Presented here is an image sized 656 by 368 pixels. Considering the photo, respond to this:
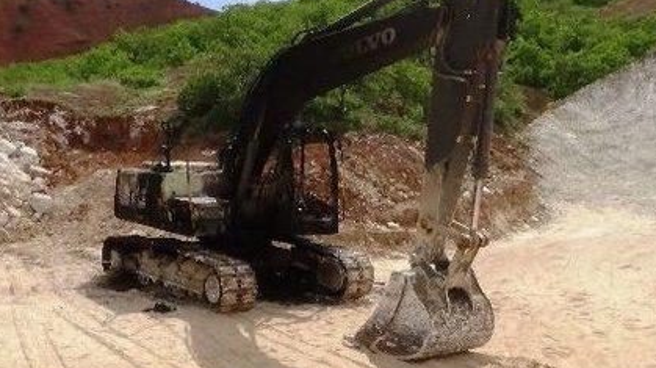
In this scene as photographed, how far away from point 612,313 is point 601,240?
4.08 metres

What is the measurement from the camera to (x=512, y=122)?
69.0 feet

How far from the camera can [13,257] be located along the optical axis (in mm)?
13607

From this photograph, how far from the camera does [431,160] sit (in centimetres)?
786

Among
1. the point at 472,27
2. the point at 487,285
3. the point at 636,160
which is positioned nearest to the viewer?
the point at 472,27

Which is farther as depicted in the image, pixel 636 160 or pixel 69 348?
pixel 636 160

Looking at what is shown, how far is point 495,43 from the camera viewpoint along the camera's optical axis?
754 cm

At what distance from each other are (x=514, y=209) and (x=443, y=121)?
9.41 meters

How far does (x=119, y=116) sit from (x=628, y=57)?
1296cm

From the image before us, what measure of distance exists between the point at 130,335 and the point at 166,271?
6.68 feet

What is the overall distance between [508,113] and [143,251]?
38.4 feet

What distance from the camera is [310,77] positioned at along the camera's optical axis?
9878 mm

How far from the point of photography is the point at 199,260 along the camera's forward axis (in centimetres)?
1033

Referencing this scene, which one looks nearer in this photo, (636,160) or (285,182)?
(285,182)

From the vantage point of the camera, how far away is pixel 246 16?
3079cm

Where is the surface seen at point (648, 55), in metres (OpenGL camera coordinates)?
(8.04, 3.22, -22.97)

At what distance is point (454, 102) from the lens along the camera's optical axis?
7.71 m

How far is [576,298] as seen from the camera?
35.9ft

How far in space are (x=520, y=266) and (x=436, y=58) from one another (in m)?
5.83

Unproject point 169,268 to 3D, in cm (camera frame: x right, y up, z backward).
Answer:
(-193, -103, -1101)

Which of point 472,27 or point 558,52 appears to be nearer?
point 472,27

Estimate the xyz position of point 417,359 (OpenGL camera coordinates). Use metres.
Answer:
(0.77, -1.51, -7.85)

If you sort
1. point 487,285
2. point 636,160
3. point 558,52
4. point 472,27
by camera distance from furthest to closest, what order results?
point 558,52 → point 636,160 → point 487,285 → point 472,27
